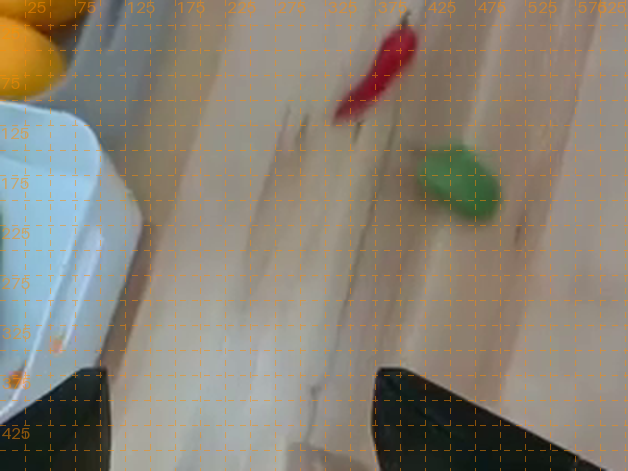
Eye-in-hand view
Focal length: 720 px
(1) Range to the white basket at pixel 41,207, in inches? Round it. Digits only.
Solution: 15
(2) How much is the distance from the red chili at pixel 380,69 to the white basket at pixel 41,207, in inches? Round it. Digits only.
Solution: 7
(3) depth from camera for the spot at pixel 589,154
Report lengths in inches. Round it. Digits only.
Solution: 14
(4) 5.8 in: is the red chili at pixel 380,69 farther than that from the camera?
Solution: yes
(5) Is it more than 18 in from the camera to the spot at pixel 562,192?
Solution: no
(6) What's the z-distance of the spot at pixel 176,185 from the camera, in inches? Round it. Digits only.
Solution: 15
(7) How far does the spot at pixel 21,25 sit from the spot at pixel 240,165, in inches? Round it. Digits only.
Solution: 5
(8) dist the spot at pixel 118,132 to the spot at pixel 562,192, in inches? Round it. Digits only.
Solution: 9
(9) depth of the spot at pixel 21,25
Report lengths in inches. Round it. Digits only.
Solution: 14
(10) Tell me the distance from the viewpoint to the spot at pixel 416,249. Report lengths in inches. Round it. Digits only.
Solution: 14
